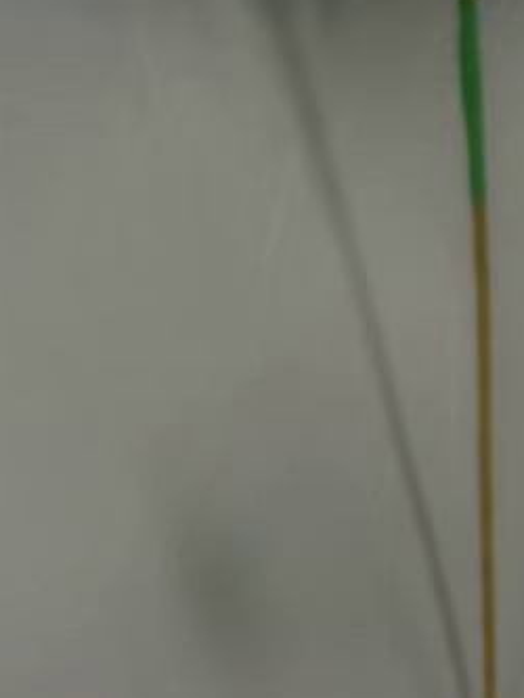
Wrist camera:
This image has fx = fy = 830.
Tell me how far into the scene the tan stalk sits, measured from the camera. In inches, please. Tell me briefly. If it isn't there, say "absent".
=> Depth: 7.5 in.
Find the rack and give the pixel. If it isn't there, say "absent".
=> absent
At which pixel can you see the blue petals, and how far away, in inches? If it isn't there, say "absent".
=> absent
